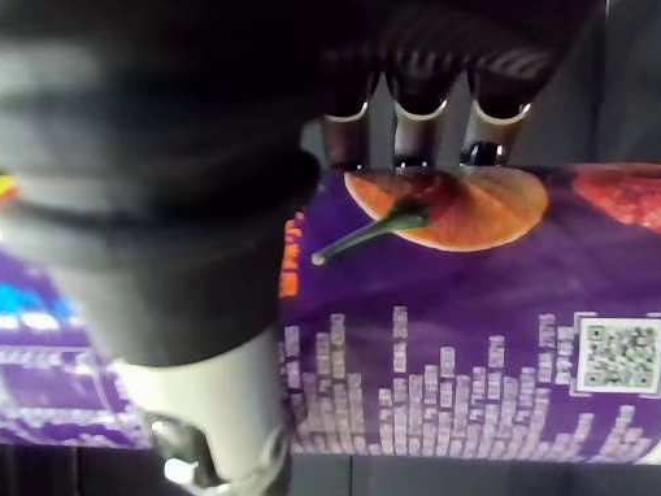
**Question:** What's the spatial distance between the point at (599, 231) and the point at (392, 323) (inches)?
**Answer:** 1.9 inches

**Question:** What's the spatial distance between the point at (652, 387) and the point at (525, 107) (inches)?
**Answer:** 2.8 inches

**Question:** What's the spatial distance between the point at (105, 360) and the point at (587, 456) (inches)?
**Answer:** 4.4 inches

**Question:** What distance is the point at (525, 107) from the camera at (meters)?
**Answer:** 0.102 meters

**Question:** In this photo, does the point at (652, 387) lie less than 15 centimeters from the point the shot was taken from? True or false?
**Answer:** true

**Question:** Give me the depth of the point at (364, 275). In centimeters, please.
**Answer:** 8.3 centimeters

